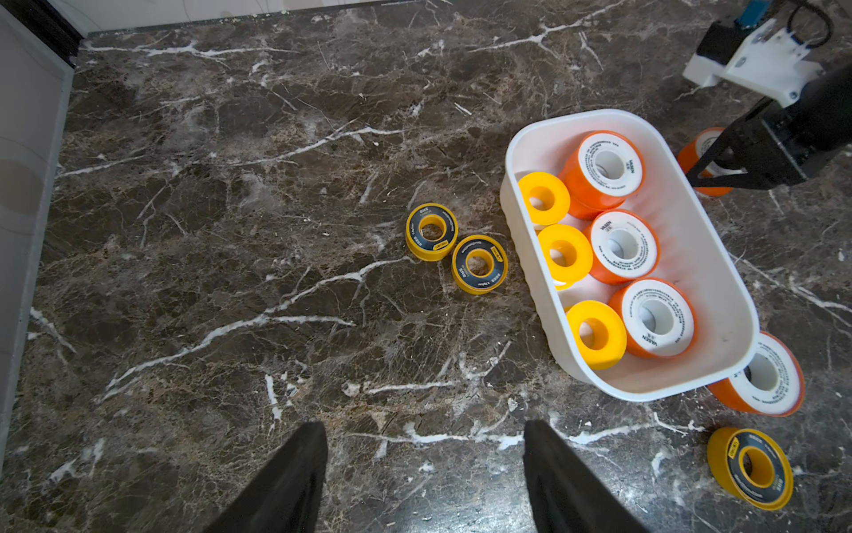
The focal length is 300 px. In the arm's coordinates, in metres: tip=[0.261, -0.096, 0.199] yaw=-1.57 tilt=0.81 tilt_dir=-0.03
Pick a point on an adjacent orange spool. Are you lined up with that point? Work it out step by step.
Adjacent orange spool: at (601, 174)
Where the gripper would land, going straight down: (416, 397)
Gap right in the picture ≈ 0.183 m
Gap up in the picture ≈ 0.194 m
Picture right, in the arm's axes = (cos(yaw), sin(yaw)) = (cos(-1.57), sin(-1.57)) = (0.001, -1.000)
Picture up, in the arm's axes = (-sin(yaw), cos(yaw)) = (1.000, 0.001)
Move = gap right · picture right + gap up · picture up = 0.183 · (0.001, -1.000) + 0.194 · (1.000, 0.001) = (0.194, -0.183) m
New position = tip + move = (0.261, -0.096) + (0.194, -0.183) = (0.455, -0.279) m
Length of the move = √(0.194² + (-0.183)²) = 0.267 m
Lined up (within 0.02 m)? 0.267 ≥ 0.02, so no
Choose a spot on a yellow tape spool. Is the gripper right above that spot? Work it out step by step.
Yellow tape spool: at (430, 248)
Where the gripper would land, going straight down: (416, 397)
Gap right in the picture ≈ 0.014 m
Gap up in the picture ≈ 0.132 m
Picture right, in the arm's axes = (cos(yaw), sin(yaw)) = (cos(-1.57), sin(-1.57)) = (0.001, -1.000)
Picture up, in the arm's axes = (-sin(yaw), cos(yaw)) = (1.000, 0.001)
Move = gap right · picture right + gap up · picture up = 0.014 · (0.001, -1.000) + 0.132 · (1.000, 0.001) = (0.132, -0.014) m
New position = tip + move = (0.261, -0.096) + (0.132, -0.014) = (0.393, -0.110) m
Length of the move = √(0.132² + (-0.014)²) = 0.133 m
Lined up (within 0.02 m)? 0.133 ≥ 0.02, so no
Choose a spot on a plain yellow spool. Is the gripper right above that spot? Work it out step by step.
Plain yellow spool: at (593, 313)
Where the gripper would land, going straight down: (416, 397)
Gap right in the picture ≈ 0.164 m
Gap up in the picture ≈ 0.069 m
Picture right, in the arm's axes = (cos(yaw), sin(yaw)) = (cos(-1.57), sin(-1.57)) = (0.001, -1.000)
Picture up, in the arm's axes = (-sin(yaw), cos(yaw)) = (1.000, 0.001)
Move = gap right · picture right + gap up · picture up = 0.164 · (0.001, -1.000) + 0.069 · (1.000, 0.001) = (0.069, -0.164) m
New position = tip + move = (0.261, -0.096) + (0.069, -0.164) = (0.330, -0.260) m
Length of the move = √(0.069² + (-0.164)²) = 0.178 m
Lined up (within 0.02 m)? 0.178 ≥ 0.02, so no
